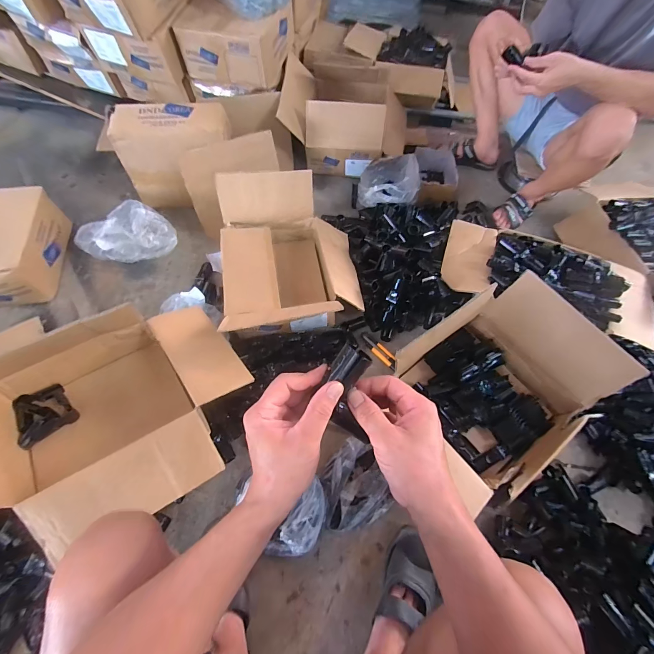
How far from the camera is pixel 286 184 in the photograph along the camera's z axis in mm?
913

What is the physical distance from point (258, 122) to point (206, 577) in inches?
50.37

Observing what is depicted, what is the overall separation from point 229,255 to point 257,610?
0.795 metres

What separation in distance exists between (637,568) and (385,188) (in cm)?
111.1

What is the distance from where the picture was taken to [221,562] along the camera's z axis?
293 mm

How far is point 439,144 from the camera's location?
58.19 inches

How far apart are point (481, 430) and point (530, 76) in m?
0.891

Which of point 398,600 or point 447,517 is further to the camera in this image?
point 398,600

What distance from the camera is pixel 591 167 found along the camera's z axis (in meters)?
0.931

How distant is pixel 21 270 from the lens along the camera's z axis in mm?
840

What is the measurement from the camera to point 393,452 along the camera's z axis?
0.295 metres

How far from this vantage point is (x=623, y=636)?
53.5cm

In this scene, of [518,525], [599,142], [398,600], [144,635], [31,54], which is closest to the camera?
[144,635]

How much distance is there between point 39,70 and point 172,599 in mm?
1782

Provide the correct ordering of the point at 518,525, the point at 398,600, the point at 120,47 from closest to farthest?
the point at 398,600 → the point at 518,525 → the point at 120,47

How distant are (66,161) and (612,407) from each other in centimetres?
191.3

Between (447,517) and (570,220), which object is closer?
(447,517)

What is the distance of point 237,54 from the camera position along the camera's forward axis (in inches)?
39.73

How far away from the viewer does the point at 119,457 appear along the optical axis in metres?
0.592

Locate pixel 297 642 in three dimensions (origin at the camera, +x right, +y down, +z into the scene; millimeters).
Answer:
(-57, 616, 644)

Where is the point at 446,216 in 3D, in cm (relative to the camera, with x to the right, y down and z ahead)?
(38.9, -35.9, 107.3)

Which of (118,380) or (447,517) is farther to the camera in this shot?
(118,380)

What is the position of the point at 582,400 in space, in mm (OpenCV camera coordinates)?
(560, 161, 723)
